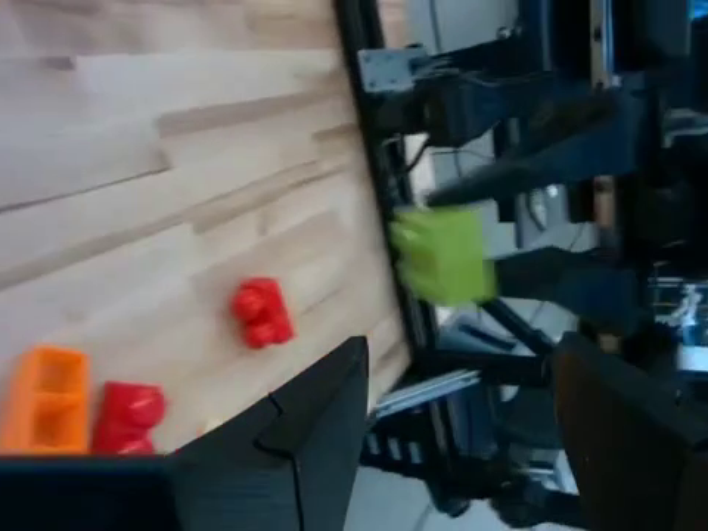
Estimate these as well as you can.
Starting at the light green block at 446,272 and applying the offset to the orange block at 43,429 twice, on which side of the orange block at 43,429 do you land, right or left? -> left
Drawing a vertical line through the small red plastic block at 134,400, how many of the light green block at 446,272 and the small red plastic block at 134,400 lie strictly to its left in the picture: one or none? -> none
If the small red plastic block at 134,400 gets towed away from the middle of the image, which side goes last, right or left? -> right
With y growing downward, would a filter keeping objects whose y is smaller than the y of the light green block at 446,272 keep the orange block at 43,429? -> no
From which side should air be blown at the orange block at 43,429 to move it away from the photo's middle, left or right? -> right
